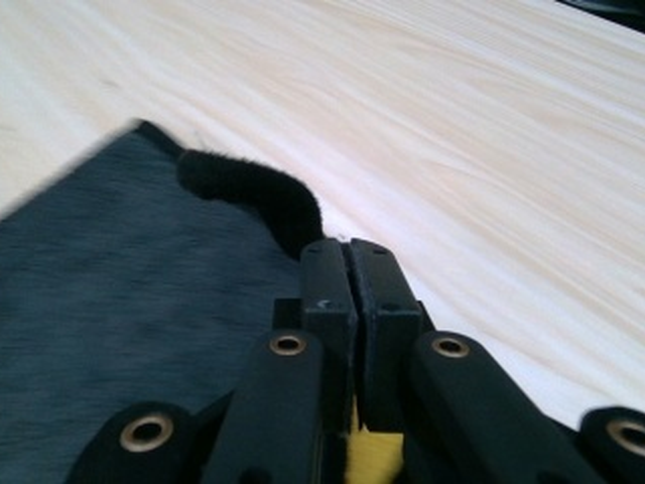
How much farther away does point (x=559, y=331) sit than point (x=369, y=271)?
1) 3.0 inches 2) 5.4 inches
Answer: 1) 3.0 inches
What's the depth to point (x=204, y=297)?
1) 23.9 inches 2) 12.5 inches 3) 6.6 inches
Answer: 3) 6.6 inches
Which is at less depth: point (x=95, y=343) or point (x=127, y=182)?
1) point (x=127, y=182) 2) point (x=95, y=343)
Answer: 2) point (x=95, y=343)
